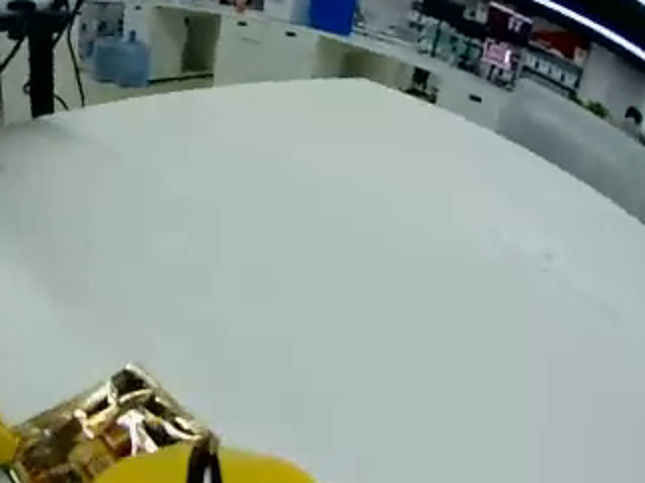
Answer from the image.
(1) How much distance separates the camera from the packet @ 94,436 in centimeters?
Solution: About 11.4 cm
(2) How much distance separates the camera from the surface at 298,456 in centimeters?
Solution: About 14.0 cm
(3) How much distance separates the camera from the surface at 154,284 in centimeters?
Solution: About 19.3 cm
(4) How much distance separates the camera from the surface at 270,6 in centimeters?
Solution: About 250.9 cm
(5) How much distance separates the camera from the surface at 90,74 in centimeters?
Solution: About 288.7 cm
(6) How much distance separates the camera from the surface at 294,276 in centimeters?
Solution: About 23.2 cm
(7) please estimate depth for the surface at 542,320
(in centimeters)
Solution: About 26.9 cm
